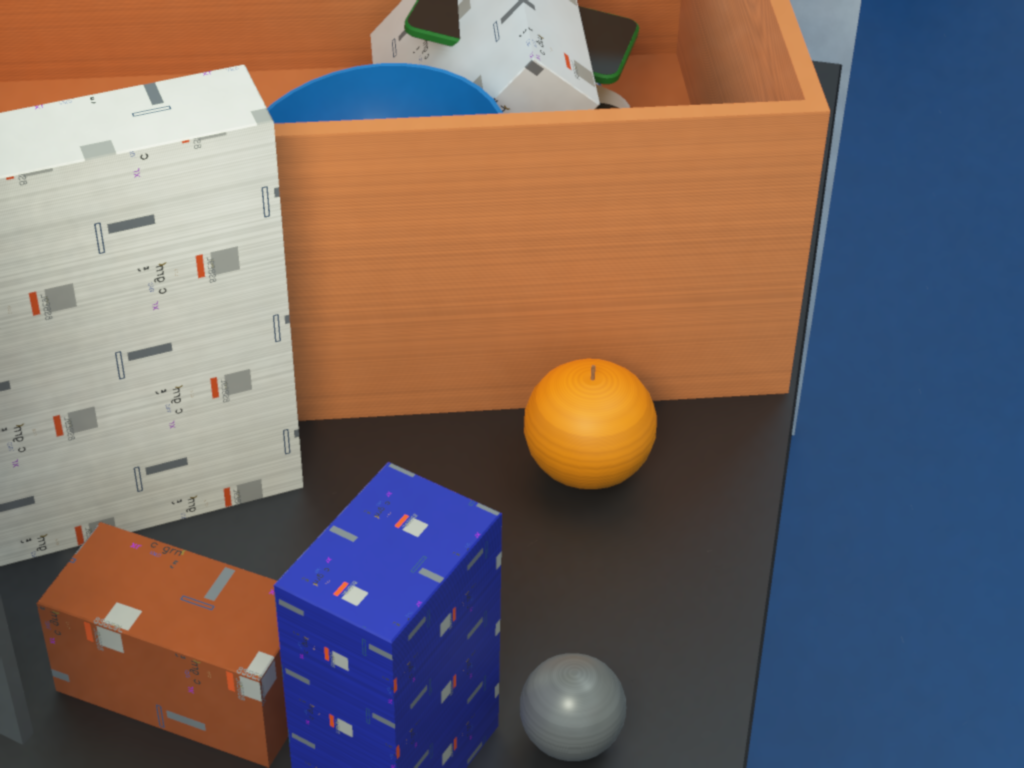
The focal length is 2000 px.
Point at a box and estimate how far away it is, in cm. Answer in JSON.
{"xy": [394, 630], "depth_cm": 92.1}
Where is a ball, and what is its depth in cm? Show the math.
Position in the image: (572, 707)
Opposite edges: (520, 707), (625, 707)
Size in the image = 625 − 520 = 105 px
Physical size ≈ 5.5 cm
Distance = focal length × physical size / size in the image = 2000 × 5.5 / 105 = 104.8 cm
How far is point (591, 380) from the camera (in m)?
1.188
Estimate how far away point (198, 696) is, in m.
1.052
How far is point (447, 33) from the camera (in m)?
1.392
